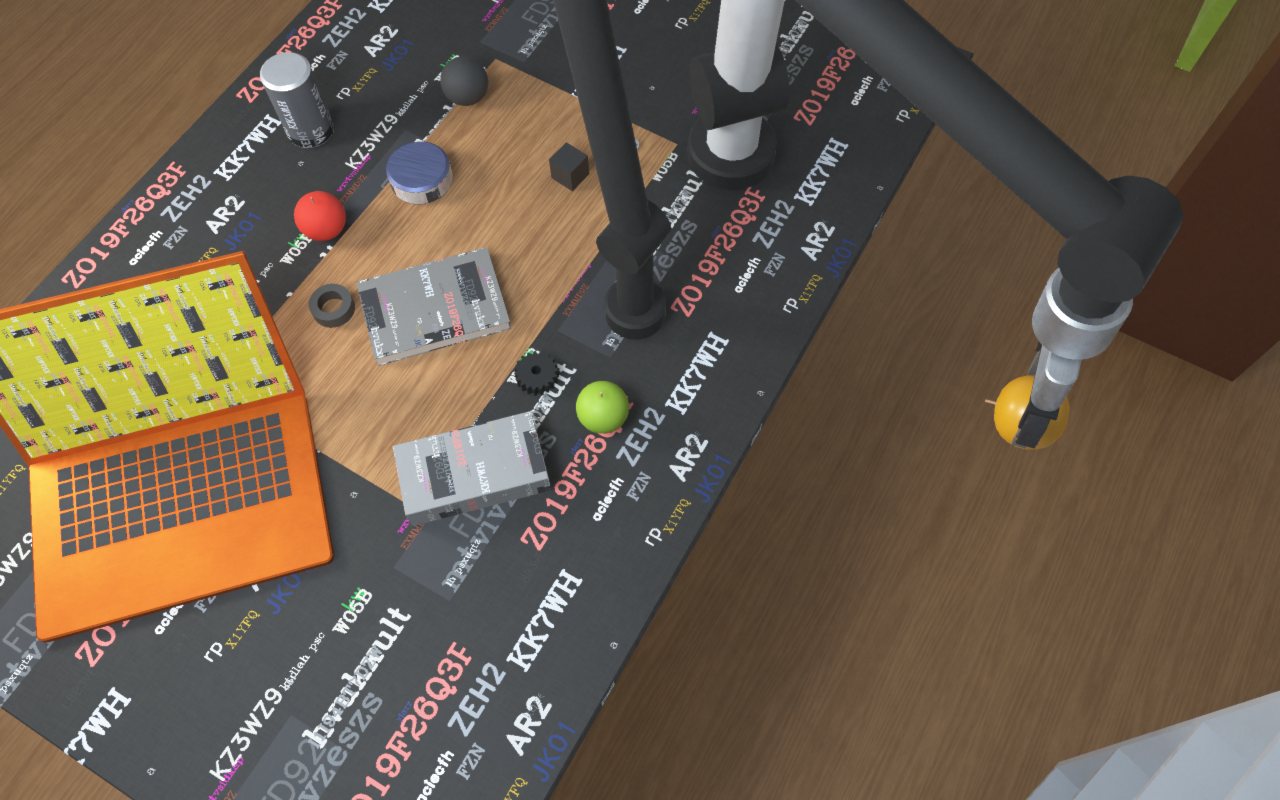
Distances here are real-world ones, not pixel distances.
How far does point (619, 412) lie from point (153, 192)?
0.736m

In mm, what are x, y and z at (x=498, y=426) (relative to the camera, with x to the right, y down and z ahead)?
(-167, 31, 1225)

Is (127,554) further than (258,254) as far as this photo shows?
No

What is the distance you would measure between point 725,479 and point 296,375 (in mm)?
533

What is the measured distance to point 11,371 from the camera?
3.808 ft

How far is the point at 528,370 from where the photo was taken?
1.282 metres

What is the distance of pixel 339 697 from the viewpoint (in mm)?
1132

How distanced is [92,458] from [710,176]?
851 mm

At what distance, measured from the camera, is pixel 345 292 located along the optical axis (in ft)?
4.364

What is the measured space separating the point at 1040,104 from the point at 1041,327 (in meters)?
1.894

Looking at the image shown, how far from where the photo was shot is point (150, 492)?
1221 millimetres

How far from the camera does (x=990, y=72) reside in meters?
2.515

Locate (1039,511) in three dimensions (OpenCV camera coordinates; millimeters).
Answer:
(782, 218, 2034)

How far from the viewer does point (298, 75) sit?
4.438 feet

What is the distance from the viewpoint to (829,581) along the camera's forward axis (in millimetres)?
1977

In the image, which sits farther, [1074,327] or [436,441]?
[436,441]

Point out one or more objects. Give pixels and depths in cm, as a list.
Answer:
- box (470, 468): 120.2 cm
- laptop (159, 444): 124.7 cm
